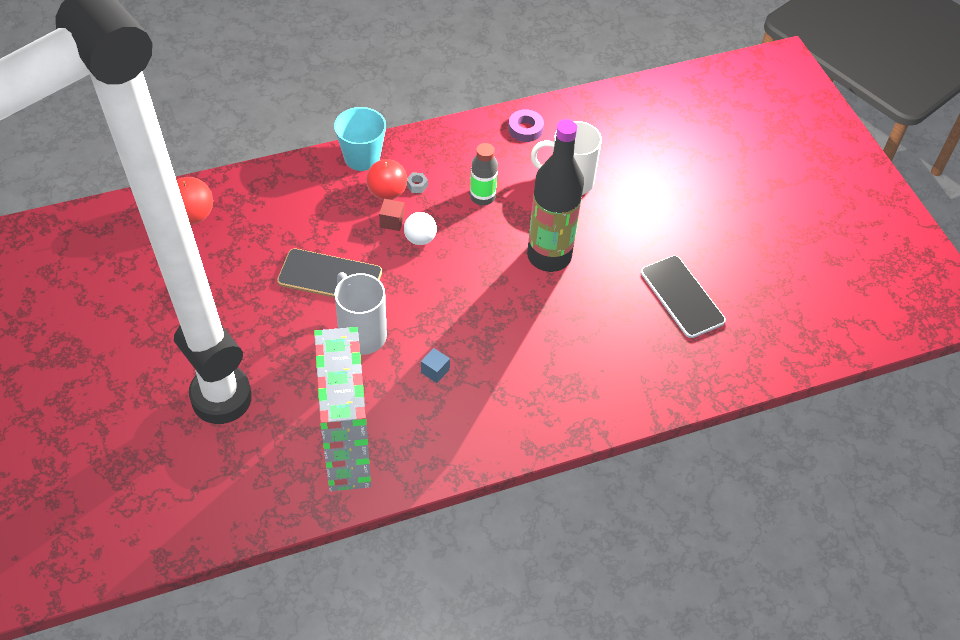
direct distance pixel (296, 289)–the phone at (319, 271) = 0.05 metres
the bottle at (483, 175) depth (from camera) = 2.02 metres
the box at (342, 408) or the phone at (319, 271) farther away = The phone
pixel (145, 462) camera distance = 1.76 metres
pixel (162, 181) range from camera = 1.39 metres
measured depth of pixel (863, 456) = 2.66 metres
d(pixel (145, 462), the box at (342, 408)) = 0.36 metres
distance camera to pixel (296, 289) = 1.96 metres
